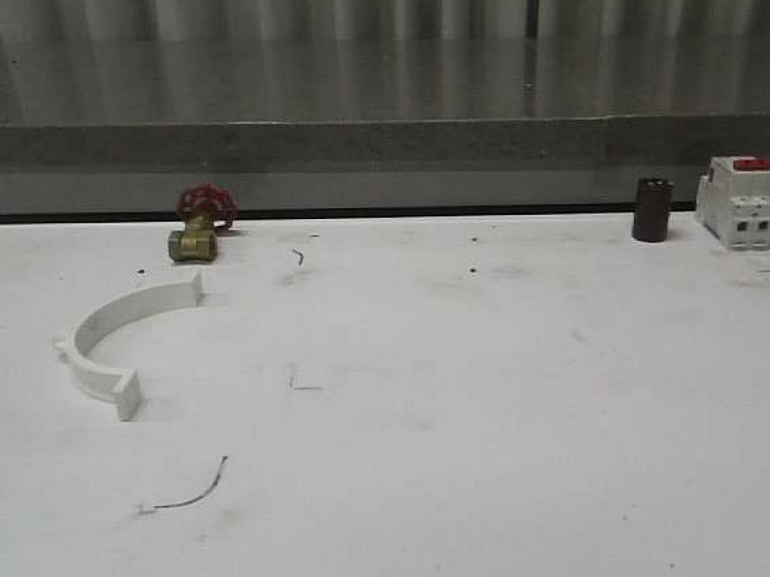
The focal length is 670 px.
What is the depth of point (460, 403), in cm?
38.9
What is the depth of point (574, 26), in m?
1.27
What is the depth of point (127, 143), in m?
0.62
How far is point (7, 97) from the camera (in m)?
1.33
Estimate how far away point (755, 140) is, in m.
0.63
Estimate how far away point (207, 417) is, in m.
0.38
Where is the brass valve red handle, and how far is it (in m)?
(207, 208), 0.600 m
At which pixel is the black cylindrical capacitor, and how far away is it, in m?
(653, 198), 0.576 m
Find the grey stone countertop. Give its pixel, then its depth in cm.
(65, 101), 128.5 cm
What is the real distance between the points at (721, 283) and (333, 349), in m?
0.30
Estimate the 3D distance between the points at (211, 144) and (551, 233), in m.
0.33
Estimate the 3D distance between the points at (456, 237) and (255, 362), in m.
0.25
